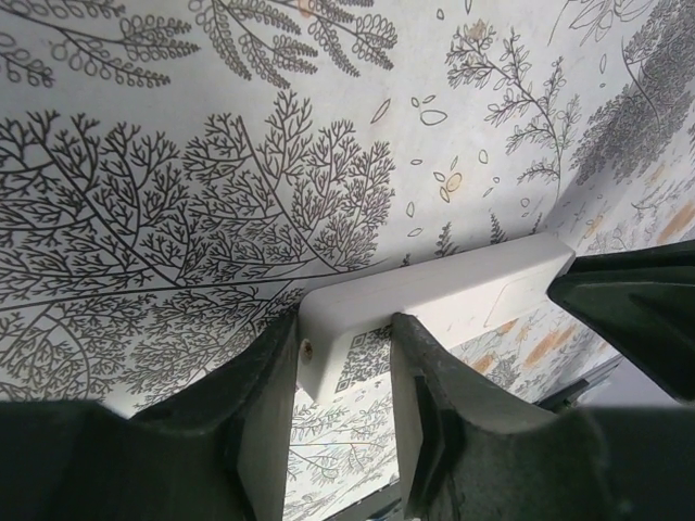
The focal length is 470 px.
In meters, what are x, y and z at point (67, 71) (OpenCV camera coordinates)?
(-0.045, -0.030, 0.075)

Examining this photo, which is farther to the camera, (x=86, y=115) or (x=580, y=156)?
(x=580, y=156)

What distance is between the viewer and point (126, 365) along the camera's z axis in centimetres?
12.0

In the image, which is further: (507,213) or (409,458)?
(507,213)

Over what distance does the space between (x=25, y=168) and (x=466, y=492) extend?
8.7 centimetres

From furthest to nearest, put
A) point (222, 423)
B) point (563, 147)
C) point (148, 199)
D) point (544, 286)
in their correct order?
point (544, 286) → point (563, 147) → point (148, 199) → point (222, 423)

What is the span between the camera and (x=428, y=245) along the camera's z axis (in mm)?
174

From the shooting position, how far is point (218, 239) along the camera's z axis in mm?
113

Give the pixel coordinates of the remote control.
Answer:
(437,293)

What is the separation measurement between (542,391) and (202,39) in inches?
20.59

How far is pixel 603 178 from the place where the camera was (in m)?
0.240

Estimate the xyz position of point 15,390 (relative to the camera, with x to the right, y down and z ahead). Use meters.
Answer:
(-0.074, 0.029, 0.104)

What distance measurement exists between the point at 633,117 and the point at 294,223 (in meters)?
0.185

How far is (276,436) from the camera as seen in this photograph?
10.0cm

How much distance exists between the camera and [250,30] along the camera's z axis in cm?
8.8

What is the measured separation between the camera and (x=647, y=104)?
0.718 feet

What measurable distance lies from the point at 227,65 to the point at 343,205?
0.175ft

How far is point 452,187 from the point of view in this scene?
0.526 feet
